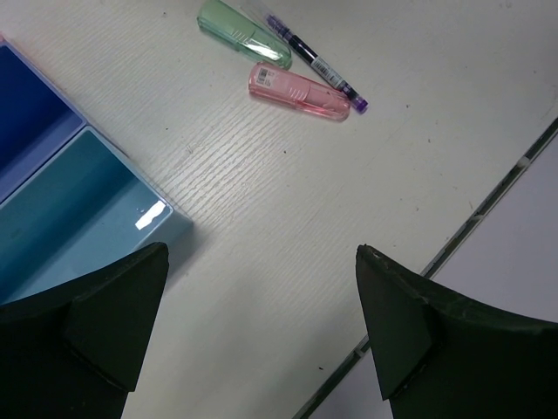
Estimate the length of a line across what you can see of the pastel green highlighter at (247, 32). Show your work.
Actual size ≈ 2.6 cm
Opposite edges: (238, 50), (253, 23)
Size in pixels = √((253 − 238)² + (50 − 23)²) = 31 px
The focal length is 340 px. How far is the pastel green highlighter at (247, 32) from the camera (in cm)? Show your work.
Depth = focal length × actual size ÷ size in pixels = 340 × 2.6 ÷ 31 = 28.5 cm
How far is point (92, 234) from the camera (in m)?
0.26
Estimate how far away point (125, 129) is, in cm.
27.5
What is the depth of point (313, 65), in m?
0.29
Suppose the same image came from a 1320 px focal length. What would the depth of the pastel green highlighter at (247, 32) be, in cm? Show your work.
Depth = focal length × actual size ÷ size in pixels = 1320 × 2.6 ÷ 31 = 110.7 cm
